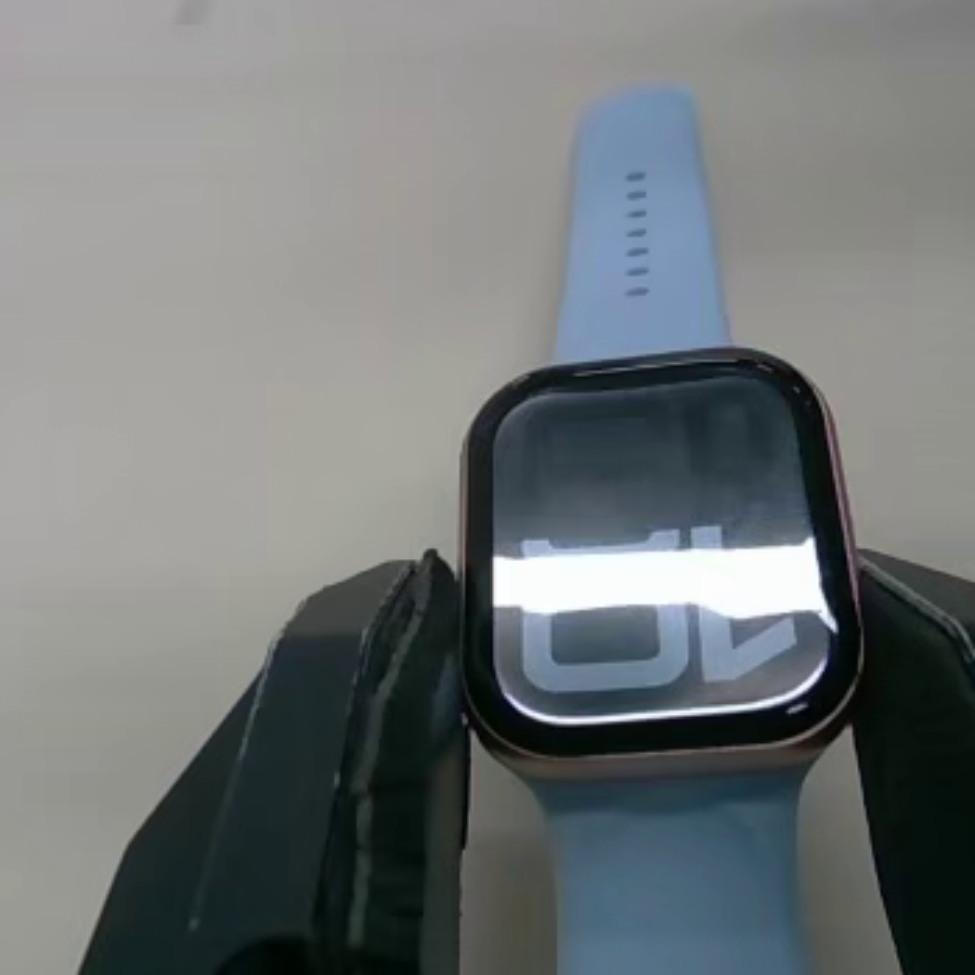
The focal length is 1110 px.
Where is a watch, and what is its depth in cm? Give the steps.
Location: (658, 633)
Edges: (461, 636), (859, 636)
Size in the image = 859 − 461 = 398 px
Physical size ≈ 3.3 cm
Distance from the camera = focal length × physical size / size in the image = 1110 × 3.3 / 398 = 9.2 cm
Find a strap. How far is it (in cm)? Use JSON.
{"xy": [642, 291], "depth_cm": 14.5}
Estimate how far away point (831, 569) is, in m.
0.093
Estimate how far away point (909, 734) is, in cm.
8.2
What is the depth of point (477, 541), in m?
0.102
